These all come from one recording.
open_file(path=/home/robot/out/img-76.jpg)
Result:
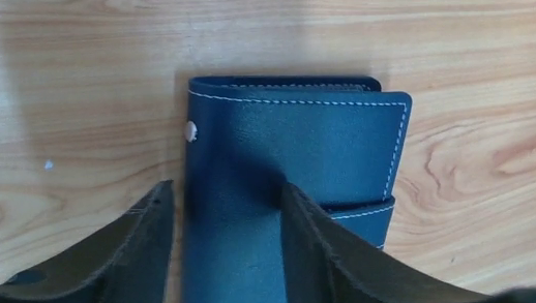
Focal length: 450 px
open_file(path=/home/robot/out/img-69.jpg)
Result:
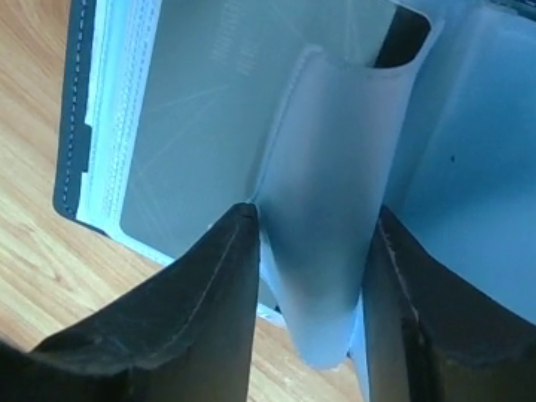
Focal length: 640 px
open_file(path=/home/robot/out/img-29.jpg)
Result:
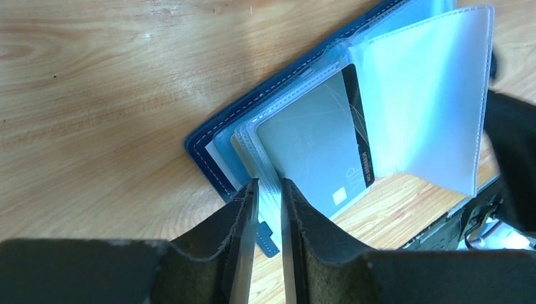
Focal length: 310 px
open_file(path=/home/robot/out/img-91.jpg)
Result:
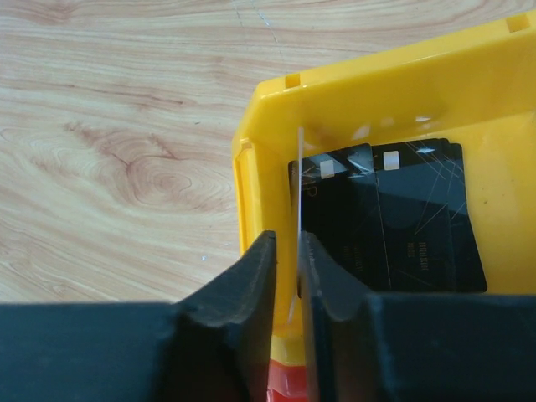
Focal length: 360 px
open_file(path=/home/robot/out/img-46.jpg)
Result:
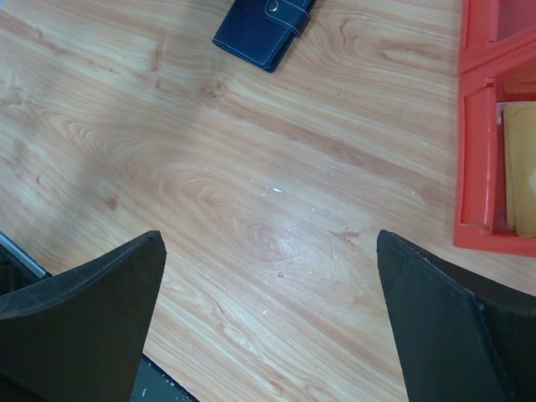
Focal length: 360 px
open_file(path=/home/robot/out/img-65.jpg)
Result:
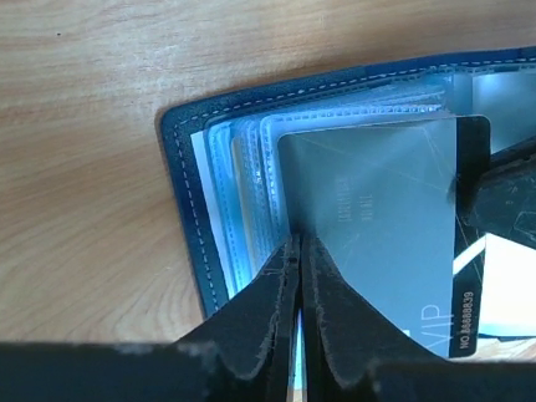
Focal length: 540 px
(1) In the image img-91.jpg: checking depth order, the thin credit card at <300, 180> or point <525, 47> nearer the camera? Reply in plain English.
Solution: The nearer one is point <525, 47>.
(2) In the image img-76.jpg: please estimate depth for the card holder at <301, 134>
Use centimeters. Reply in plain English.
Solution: 14.6 cm, roughly.
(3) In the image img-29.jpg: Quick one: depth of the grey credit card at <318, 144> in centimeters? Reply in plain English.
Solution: 14.9 cm or so.
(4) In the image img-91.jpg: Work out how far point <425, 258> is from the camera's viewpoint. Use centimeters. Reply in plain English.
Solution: 18.7 cm, roughly.
